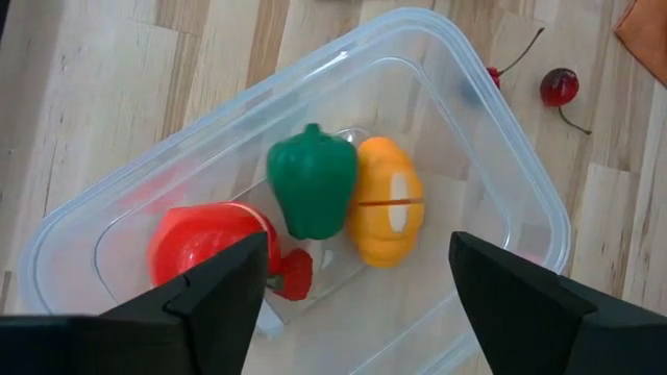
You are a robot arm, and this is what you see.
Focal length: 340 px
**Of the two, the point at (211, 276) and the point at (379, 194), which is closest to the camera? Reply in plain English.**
The point at (211, 276) is the nearer one.

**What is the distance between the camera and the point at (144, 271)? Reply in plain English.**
Roughly 189 mm.

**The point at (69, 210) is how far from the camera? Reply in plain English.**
Around 182 mm.

